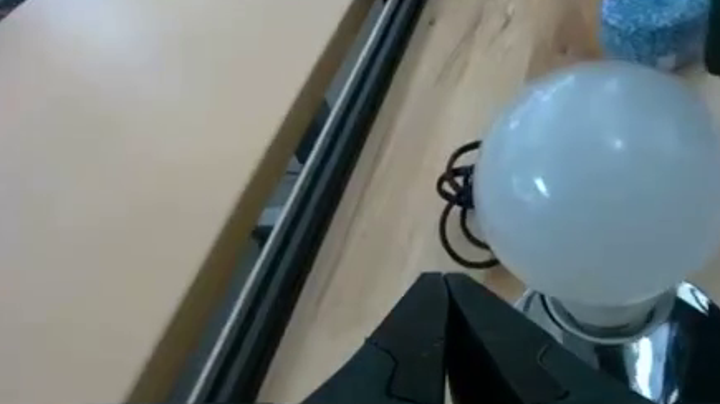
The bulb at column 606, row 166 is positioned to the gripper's right.
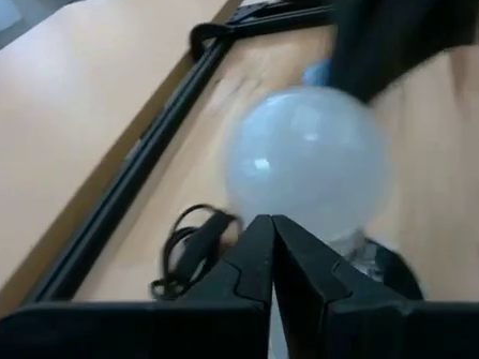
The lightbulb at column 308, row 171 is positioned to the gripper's right.
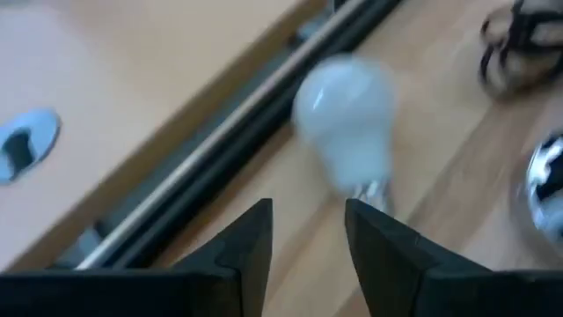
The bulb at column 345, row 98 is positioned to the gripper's right.
